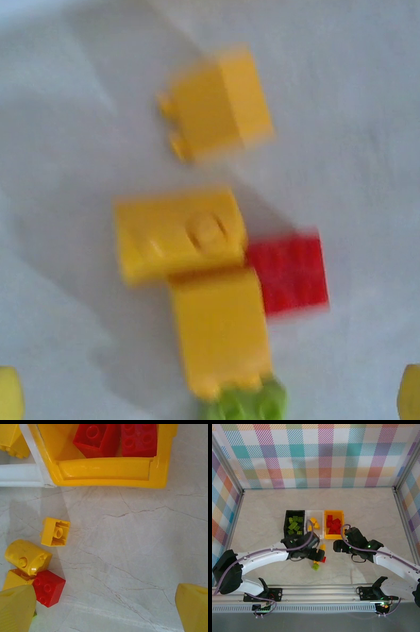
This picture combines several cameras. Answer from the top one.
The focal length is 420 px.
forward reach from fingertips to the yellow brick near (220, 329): 0.050 meters.
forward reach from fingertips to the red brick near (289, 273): 0.071 meters.
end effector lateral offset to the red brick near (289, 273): Right by 0.032 meters.
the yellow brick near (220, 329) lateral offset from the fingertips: Right by 0.004 meters.
